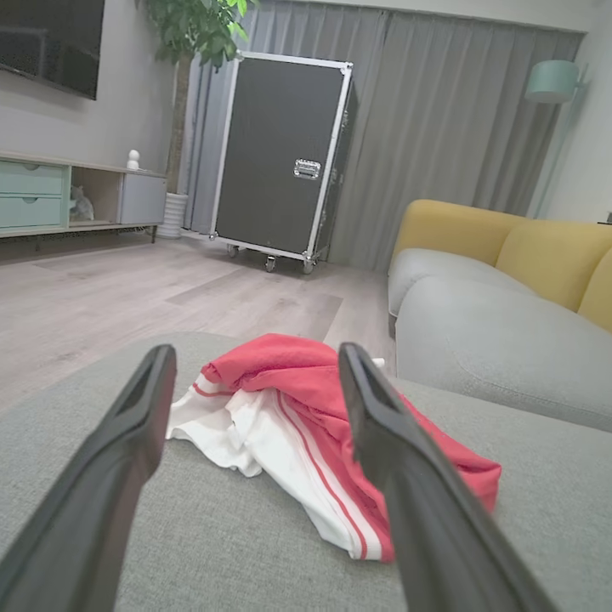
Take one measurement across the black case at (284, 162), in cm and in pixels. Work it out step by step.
Physical span ≈ 70.9 cm
Edge pixels: (222, 152), (331, 170)
Apparent span = √((331 - 222)² + (170 - 152)²) = 110 px
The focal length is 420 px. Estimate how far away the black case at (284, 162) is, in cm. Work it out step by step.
Depth = focal length · physical span / apparent span = 420 · 70.9 / 110 = 270.7 cm
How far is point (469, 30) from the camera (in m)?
3.075
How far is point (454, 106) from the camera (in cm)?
322.5
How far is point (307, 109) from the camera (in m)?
2.479
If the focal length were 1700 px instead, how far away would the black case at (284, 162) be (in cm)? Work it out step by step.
Depth = focal length · physical span / apparent span = 1700 · 70.9 / 110 = 1095.7 cm
